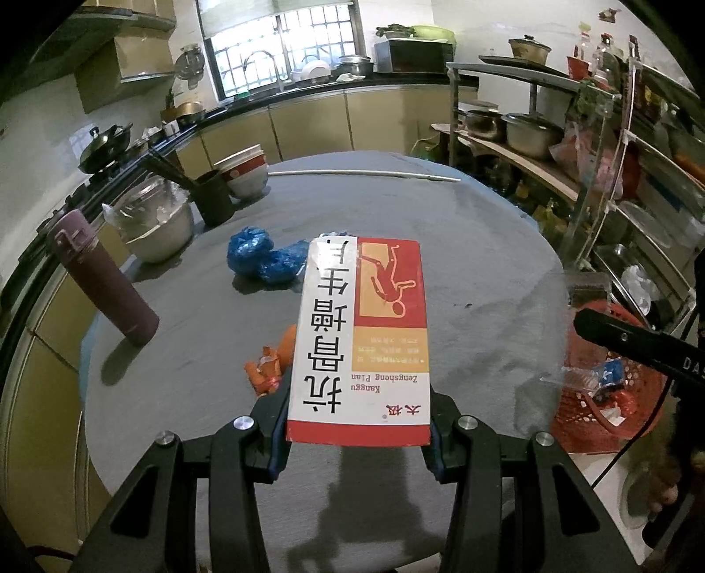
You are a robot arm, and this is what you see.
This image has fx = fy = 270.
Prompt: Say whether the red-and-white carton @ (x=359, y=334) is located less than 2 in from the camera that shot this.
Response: no

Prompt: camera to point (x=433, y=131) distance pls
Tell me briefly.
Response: From where the picture was taken, point (x=433, y=131) is about 53.7 in away.

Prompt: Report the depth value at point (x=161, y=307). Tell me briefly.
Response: Point (x=161, y=307) has a depth from the camera of 14.3 in.

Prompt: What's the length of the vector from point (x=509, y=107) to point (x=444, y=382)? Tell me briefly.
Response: Taking depth into account, point (x=509, y=107) and point (x=444, y=382) are 60.0 in apart.

